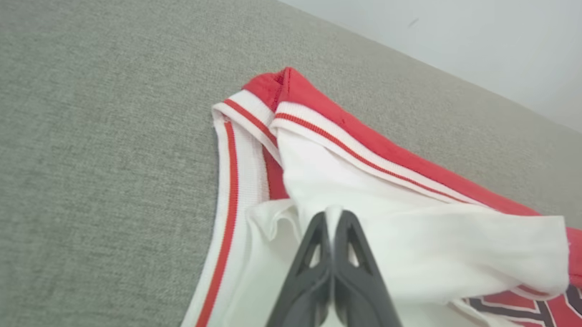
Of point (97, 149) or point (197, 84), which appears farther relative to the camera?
point (197, 84)

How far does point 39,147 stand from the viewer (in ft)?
0.465

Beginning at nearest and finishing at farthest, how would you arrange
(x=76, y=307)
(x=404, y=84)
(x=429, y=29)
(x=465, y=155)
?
(x=76, y=307) → (x=465, y=155) → (x=404, y=84) → (x=429, y=29)

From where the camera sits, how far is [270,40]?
10.58 inches

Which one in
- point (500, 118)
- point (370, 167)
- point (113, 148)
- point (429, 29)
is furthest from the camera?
point (429, 29)

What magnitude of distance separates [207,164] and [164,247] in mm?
45

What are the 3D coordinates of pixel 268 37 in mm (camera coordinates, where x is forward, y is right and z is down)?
(271, -16, -92)

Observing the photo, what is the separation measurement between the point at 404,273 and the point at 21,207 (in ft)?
0.469

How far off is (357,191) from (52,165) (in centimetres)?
12.3

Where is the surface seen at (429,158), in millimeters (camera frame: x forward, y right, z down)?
(231, 95, -4)

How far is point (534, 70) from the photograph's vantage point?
0.589 metres

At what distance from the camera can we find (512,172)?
26.8 centimetres

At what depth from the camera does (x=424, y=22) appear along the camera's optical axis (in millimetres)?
540

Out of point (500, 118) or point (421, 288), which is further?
point (500, 118)

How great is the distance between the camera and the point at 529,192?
256 mm

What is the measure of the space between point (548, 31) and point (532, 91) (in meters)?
0.111

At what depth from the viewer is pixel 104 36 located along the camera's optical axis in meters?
0.201

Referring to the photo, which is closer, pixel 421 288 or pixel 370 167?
pixel 421 288

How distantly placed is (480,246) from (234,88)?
154 millimetres

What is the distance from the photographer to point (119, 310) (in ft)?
0.372

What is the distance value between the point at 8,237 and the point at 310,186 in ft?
0.356

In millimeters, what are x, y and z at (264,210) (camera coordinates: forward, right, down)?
(151, -11, 21)

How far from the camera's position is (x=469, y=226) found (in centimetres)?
14.5
